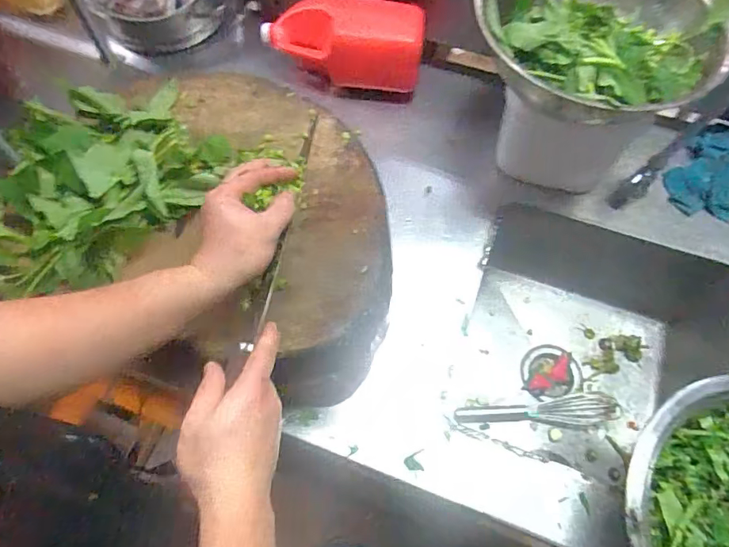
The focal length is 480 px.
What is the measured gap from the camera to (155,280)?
1.373ft

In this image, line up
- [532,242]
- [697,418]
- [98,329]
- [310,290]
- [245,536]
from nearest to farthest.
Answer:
[245,536] → [98,329] → [310,290] → [697,418] → [532,242]

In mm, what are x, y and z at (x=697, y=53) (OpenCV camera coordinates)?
(470, -310, 675)

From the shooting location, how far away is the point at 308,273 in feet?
1.85

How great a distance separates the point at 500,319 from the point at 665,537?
50.2 cm

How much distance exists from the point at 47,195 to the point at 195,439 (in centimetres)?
37.0

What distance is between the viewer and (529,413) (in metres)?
0.93

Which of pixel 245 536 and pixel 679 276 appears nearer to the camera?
pixel 245 536

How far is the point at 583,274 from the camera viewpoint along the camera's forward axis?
38.41 inches

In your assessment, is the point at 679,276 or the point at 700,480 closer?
the point at 700,480

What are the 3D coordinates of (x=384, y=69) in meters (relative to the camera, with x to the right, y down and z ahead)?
(0.038, -0.386, 0.905)

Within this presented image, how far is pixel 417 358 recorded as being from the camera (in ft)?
2.42

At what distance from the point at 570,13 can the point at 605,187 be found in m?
0.29

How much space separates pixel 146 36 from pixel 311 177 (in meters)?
0.64

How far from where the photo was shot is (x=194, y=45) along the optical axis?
3.283 ft

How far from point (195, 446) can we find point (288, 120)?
452mm

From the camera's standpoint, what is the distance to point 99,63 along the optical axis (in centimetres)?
103.7

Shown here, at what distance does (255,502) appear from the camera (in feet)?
1.13

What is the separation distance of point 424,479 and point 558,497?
0.18 metres

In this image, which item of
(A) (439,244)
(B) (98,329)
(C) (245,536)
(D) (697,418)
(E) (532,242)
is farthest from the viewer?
(E) (532,242)

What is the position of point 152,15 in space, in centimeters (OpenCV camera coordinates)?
(-42.4, -51.6, 95.8)

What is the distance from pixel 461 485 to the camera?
0.65 metres
